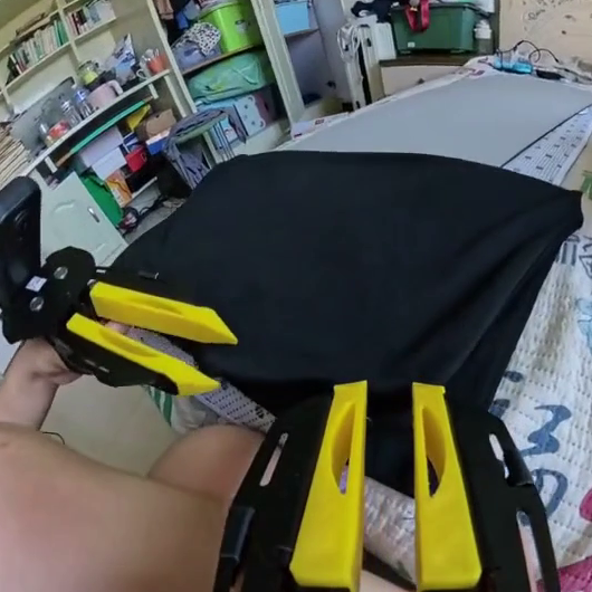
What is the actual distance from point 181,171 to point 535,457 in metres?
2.292

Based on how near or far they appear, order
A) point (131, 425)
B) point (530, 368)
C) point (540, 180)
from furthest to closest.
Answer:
point (131, 425), point (540, 180), point (530, 368)

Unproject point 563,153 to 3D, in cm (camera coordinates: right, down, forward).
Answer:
(43.1, -29.8, 41.8)

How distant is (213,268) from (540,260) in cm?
35.9

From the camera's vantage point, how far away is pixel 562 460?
0.455 feet

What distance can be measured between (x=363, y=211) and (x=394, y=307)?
15.4 cm

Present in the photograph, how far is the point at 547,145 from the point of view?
1.465 ft

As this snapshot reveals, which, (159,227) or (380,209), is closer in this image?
(380,209)

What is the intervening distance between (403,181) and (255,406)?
1.037 feet

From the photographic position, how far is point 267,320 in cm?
30.5

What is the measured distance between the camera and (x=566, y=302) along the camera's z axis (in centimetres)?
21.9

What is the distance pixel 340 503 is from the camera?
6.3cm

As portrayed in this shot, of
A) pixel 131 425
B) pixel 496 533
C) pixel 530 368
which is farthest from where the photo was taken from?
pixel 131 425

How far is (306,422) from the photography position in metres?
0.094

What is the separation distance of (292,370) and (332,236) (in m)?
0.165

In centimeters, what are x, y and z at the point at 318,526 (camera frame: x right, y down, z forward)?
(0.2, 5.0, 5.8)

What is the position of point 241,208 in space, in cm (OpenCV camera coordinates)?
(-8.4, -13.2, 48.9)

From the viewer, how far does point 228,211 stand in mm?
498

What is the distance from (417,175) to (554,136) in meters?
0.395

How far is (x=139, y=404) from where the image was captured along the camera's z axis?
3.983ft

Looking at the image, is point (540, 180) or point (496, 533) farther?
point (540, 180)

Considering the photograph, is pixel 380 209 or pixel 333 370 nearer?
pixel 333 370

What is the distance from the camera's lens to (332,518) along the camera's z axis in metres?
0.060
